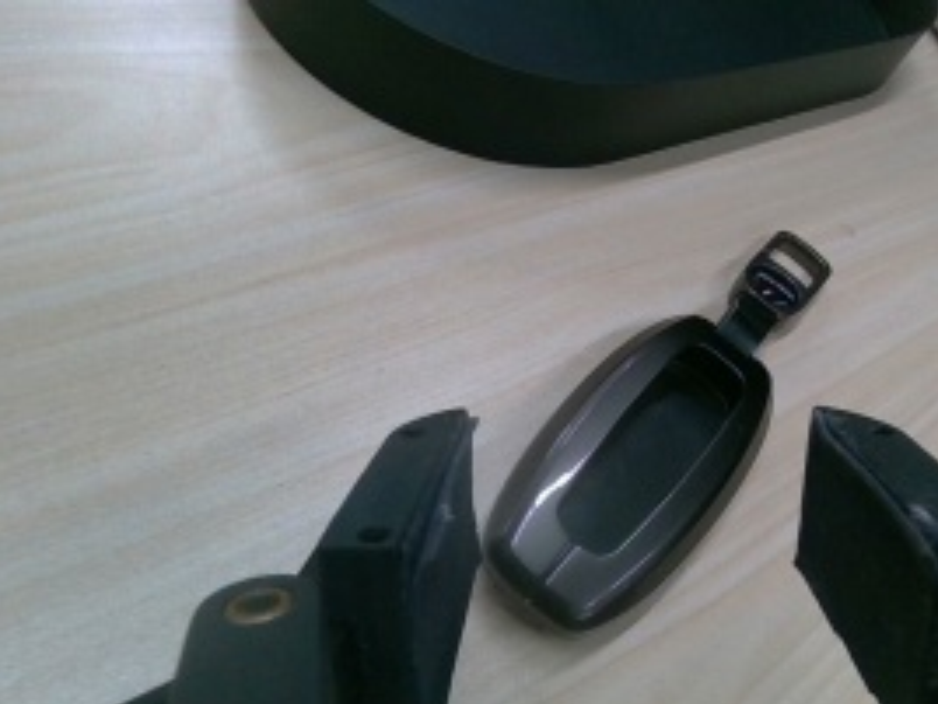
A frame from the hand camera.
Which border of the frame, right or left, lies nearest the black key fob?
right
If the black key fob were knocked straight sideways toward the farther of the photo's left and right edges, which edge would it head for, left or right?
left
